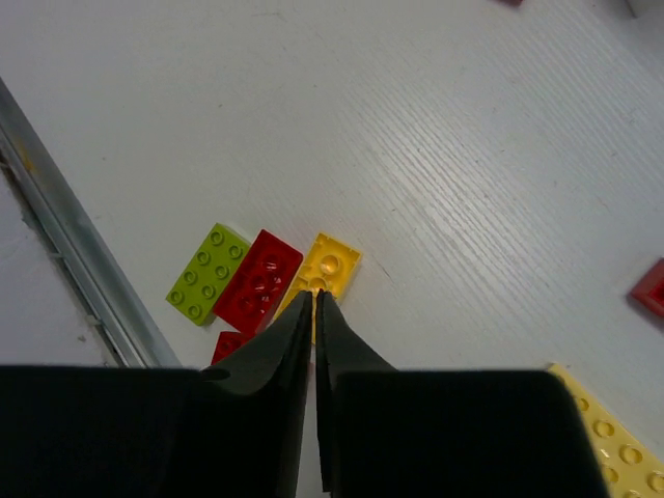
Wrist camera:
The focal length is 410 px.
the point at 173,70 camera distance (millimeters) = 309
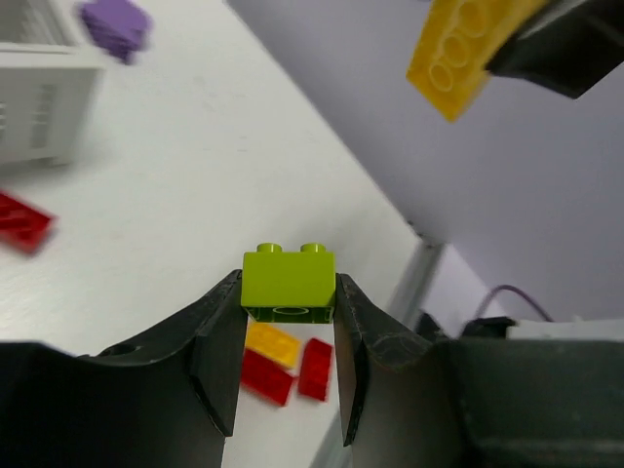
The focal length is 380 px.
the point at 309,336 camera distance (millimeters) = 449
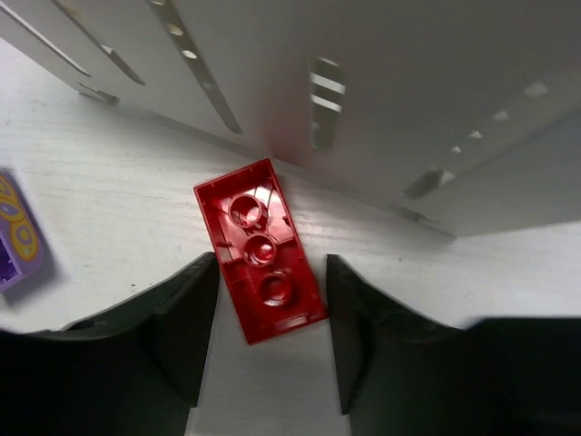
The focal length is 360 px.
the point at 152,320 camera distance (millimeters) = 78
